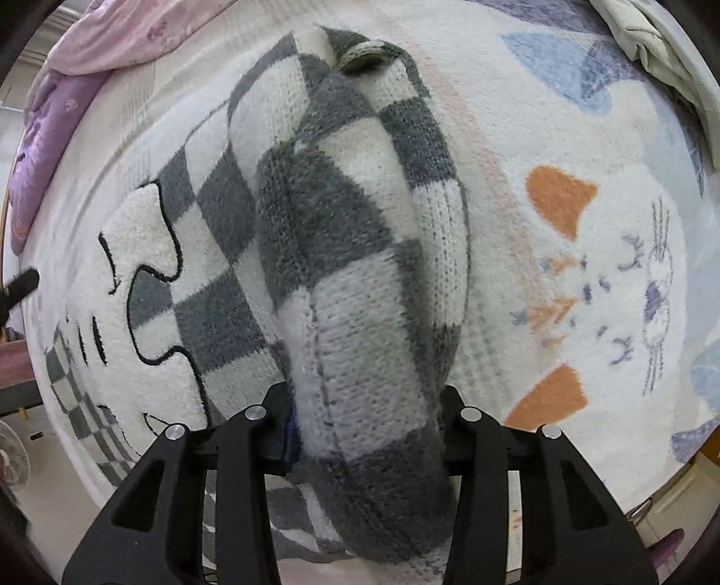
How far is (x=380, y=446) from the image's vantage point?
0.223ft

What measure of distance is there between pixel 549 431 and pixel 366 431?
0.182 feet

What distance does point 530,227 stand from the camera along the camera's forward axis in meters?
0.117

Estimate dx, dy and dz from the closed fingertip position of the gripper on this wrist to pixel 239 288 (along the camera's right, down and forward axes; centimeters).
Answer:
(-7.0, -4.0, 1.7)

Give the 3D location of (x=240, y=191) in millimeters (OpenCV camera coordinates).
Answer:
(-71, -61, 143)

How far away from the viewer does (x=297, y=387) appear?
7.8 cm

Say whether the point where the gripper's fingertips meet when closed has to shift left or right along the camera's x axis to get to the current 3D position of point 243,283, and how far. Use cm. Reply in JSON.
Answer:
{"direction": "left", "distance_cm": 6.8}

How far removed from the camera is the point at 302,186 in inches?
3.19

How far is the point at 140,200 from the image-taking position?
0.164 metres

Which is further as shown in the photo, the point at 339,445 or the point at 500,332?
the point at 500,332

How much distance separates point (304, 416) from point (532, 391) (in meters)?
0.117

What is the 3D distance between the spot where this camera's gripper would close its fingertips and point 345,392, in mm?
58

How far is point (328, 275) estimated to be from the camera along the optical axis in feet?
0.253

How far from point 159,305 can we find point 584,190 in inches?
11.17

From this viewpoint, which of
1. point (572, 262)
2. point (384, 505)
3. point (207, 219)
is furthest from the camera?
point (207, 219)

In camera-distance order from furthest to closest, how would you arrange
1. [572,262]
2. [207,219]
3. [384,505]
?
[207,219]
[572,262]
[384,505]

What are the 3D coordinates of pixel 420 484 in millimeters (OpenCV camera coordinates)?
(17, 55, 66)

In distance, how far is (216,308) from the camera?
0.153 meters

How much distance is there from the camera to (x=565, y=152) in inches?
4.25

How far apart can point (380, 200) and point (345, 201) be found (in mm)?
11

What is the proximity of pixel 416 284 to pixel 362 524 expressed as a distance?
0.078 m

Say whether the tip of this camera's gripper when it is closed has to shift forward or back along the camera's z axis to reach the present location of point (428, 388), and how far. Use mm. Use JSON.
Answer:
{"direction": "back", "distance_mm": 54}

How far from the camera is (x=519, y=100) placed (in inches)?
4.38

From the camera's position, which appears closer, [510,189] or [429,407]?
[429,407]

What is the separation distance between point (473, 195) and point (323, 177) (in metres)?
0.079

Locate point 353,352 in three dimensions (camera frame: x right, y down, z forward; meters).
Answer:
(-0.002, 0.016, 0.074)

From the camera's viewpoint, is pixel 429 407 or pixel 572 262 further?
pixel 572 262
